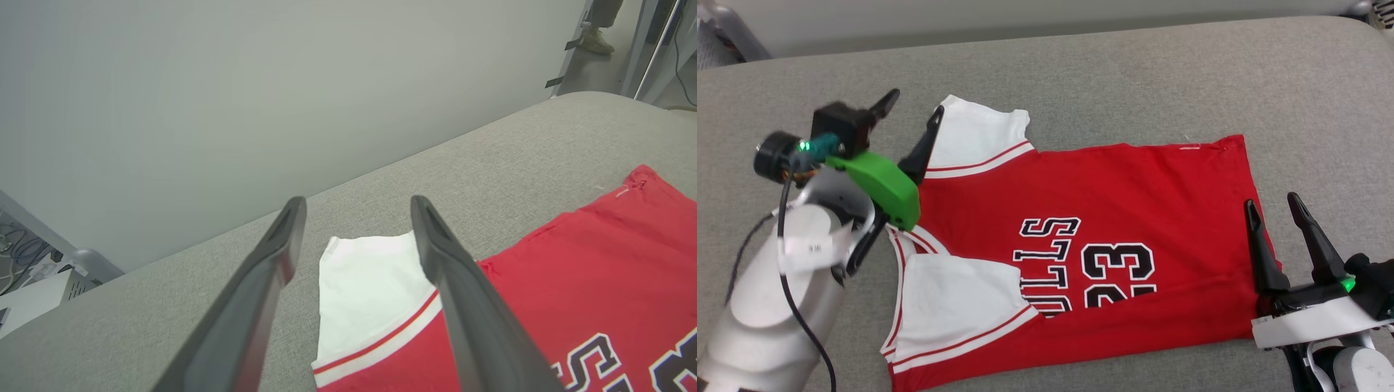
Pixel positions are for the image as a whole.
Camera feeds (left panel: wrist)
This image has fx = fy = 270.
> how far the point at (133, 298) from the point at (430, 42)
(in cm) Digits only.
59.5
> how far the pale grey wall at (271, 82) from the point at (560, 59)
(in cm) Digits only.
71.1
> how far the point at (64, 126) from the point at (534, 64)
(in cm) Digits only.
92.8
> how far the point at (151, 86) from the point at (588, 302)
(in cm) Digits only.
57.6
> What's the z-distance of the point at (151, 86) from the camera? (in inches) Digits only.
15.1
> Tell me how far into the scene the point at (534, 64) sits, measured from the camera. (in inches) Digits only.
24.7
